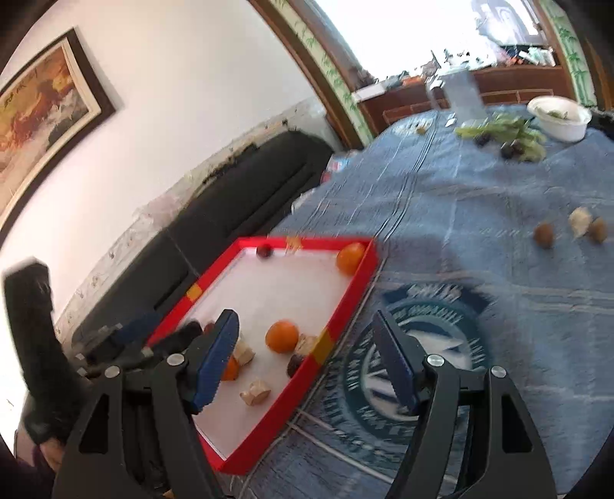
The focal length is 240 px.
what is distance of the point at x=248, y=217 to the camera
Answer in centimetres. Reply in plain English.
Relative to the camera, the point at x=248, y=217 sits at a depth of 106.1 cm.
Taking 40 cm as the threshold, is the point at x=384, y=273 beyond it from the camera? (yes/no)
no
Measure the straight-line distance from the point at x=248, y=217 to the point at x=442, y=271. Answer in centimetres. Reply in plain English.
From the point at x=248, y=217 to the point at x=442, y=271 it is 96.9 cm.
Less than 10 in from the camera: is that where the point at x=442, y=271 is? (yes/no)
yes
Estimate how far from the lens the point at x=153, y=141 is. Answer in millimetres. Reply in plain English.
Relative to the camera, the point at x=153, y=141 sits at a depth of 954 mm.
